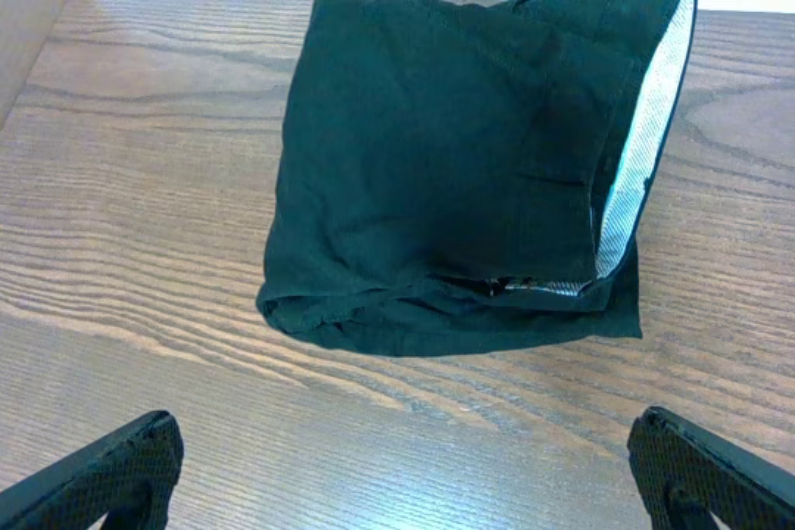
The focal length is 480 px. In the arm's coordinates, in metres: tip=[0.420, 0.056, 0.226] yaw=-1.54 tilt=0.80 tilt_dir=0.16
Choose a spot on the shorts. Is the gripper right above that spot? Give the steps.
Shorts: at (433, 162)
Where the gripper would land: (454, 433)
Error right in the picture ≈ -0.007 m
Error up in the picture ≈ 0.168 m
Picture right, in the arm's axes = (cos(yaw), sin(yaw)) = (cos(-1.54), sin(-1.54)) = (0.031, -1.000)
Picture up, in the arm's axes = (-sin(yaw), cos(yaw)) = (1.000, 0.031)
Move = error right × picture right + error up × picture up = -0.007 × (0.031, -1.000) + 0.168 × (1.000, 0.031) = (0.168, 0.012) m
Target = tip + move = (0.420, 0.056) + (0.168, 0.012) = (0.588, 0.068) m
Distance to move = √(0.168² + 0.012²) = 0.168 m
Lined up (within 0.02 m)? 0.168 ≥ 0.02, so no
